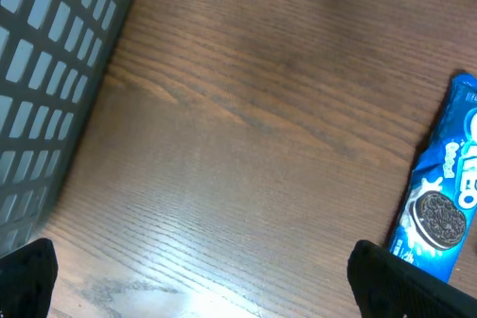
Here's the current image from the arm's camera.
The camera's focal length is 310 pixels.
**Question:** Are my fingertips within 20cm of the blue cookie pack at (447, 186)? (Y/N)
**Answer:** N

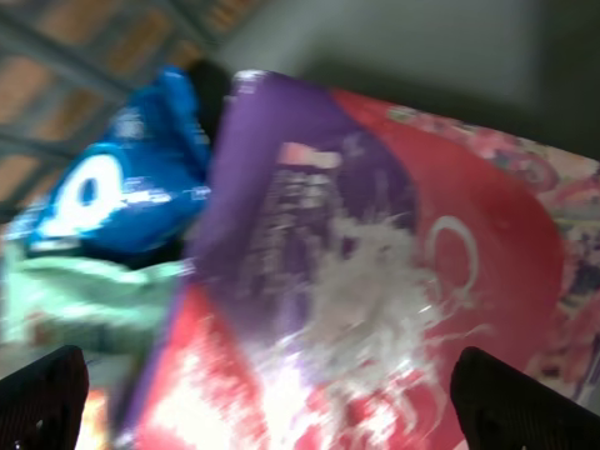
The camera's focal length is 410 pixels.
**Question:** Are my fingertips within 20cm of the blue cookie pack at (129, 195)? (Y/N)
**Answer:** Y

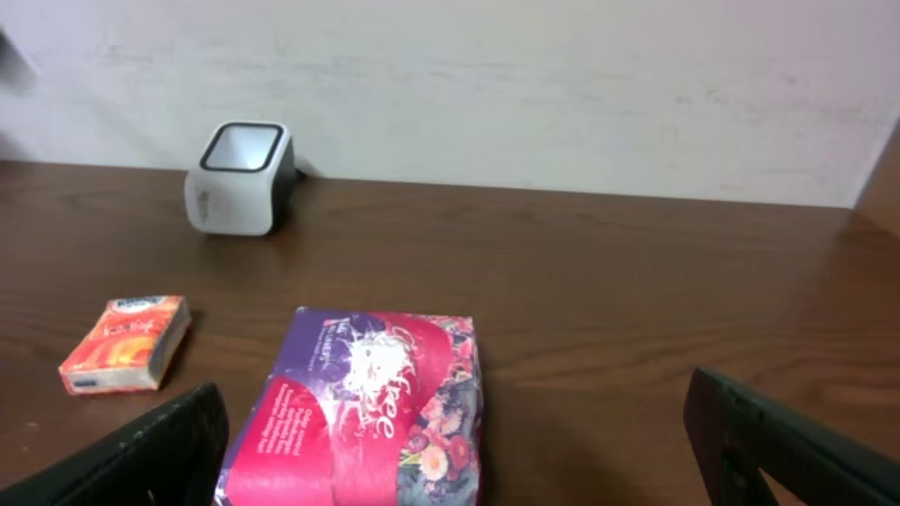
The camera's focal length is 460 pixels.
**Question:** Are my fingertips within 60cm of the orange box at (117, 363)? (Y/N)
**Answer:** Y

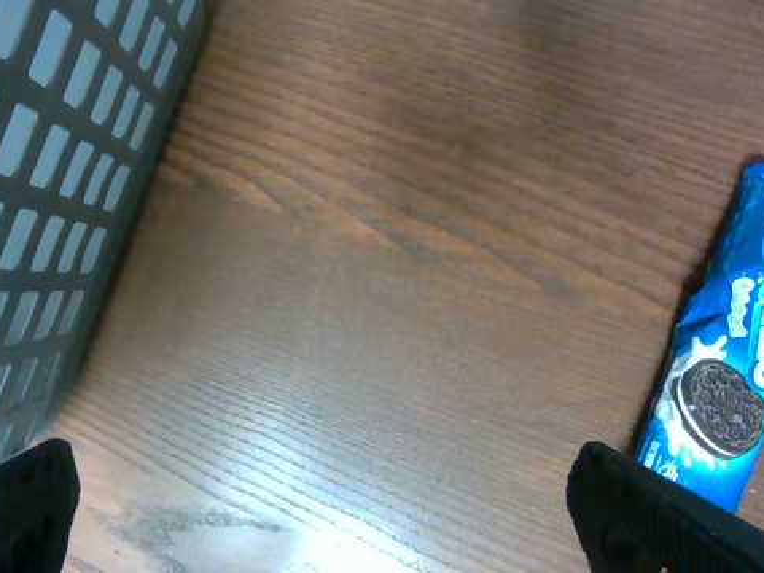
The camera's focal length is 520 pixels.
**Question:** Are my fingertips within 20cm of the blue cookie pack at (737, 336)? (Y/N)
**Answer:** N

